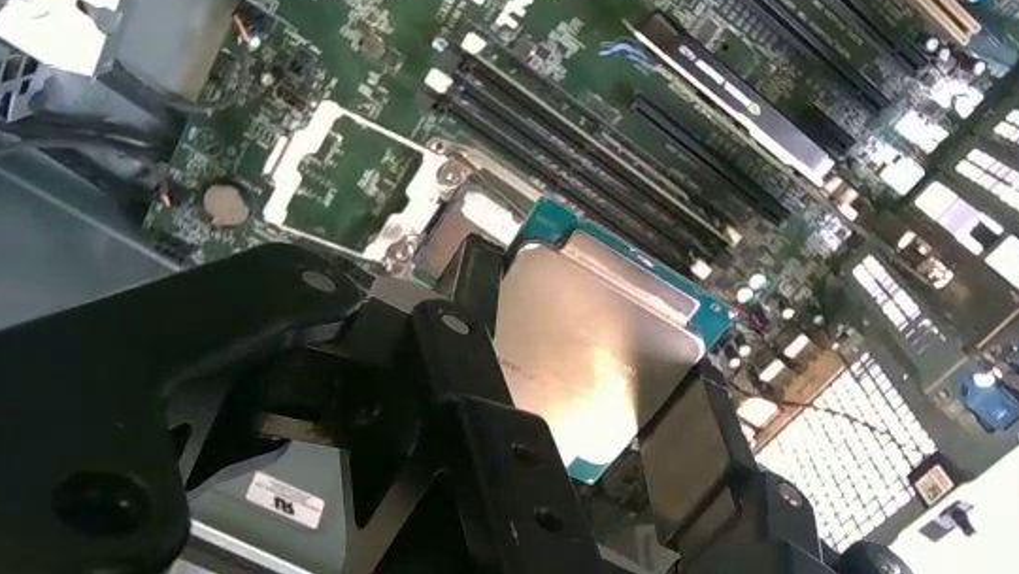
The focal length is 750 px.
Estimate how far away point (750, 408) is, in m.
0.37
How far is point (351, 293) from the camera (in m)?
0.11
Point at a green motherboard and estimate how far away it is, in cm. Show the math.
Position in the image: (436, 51)
Edges: (214, 70), (944, 110)
Span in pixels = √((944 − 214)² + (110 − 70)²) = 731 px
Physical span ≈ 31.7 cm
Depth = focal length × physical span ÷ span in pixels = 750 × 31.7 ÷ 731 = 32.5 cm
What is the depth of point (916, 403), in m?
0.30
